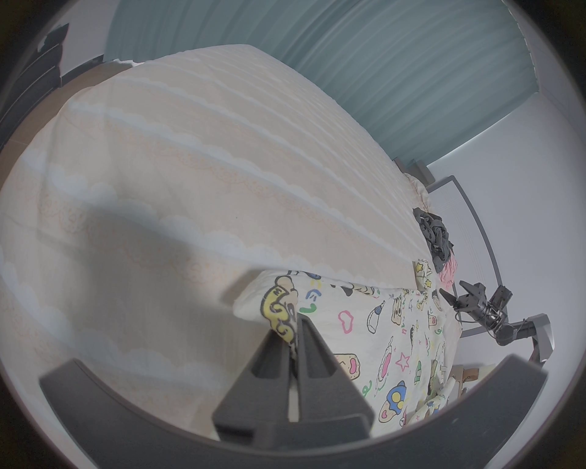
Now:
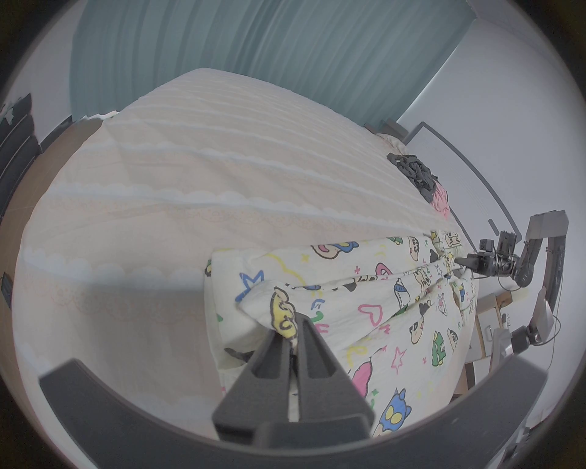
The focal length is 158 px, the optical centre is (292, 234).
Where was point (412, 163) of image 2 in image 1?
[436, 227]
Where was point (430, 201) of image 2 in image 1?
[439, 269]
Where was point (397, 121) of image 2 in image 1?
[428, 166]
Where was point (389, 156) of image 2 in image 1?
[416, 210]
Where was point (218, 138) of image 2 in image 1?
[208, 182]
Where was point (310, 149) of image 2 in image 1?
[349, 214]
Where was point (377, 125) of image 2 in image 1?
[406, 162]
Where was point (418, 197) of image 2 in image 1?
[431, 268]
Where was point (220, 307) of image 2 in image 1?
moved
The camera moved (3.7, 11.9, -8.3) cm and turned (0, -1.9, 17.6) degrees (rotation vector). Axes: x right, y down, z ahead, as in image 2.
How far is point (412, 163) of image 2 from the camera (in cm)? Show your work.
Match in image 1: (436, 227)
Lens distortion: too large to triangulate
Depth ≈ 62.6 cm
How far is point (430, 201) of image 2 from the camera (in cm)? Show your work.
Match in image 1: (439, 269)
Lens distortion: too large to triangulate
Depth ≈ 62.0 cm
